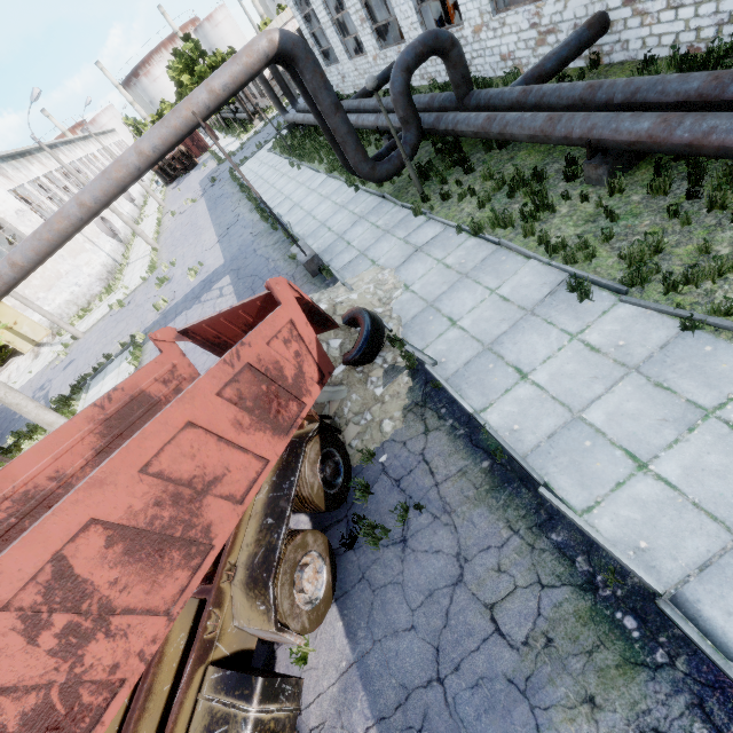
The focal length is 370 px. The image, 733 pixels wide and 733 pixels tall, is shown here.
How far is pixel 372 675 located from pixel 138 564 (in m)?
3.36

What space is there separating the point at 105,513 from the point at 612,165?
31.6 ft

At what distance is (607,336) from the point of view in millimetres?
5656

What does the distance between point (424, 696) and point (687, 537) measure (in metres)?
3.42

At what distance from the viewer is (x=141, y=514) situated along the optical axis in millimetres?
3215

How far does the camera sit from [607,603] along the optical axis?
3.92 metres

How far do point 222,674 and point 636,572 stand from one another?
459cm

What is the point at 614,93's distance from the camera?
23.7 feet

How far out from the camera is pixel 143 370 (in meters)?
6.57

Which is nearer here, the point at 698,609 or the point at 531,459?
the point at 698,609

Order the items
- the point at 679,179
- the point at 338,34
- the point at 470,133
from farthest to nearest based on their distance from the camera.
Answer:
the point at 338,34 → the point at 470,133 → the point at 679,179

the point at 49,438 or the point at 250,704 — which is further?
the point at 49,438

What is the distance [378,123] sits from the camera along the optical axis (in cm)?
1429

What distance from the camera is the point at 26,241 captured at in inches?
345

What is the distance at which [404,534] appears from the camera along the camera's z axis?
18.0 feet

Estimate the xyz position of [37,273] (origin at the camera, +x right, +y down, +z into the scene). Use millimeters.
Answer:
(-23949, -6789, 26656)

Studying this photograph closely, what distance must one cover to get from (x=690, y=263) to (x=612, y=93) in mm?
4162

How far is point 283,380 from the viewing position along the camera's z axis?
17.1 feet

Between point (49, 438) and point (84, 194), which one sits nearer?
point (49, 438)

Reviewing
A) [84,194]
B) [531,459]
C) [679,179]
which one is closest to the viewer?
[531,459]

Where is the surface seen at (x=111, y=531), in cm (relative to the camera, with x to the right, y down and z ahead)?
(-210, 137, 302)

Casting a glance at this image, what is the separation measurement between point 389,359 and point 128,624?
5.83 metres

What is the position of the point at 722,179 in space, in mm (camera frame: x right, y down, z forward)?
(5716, -3010, 5891)
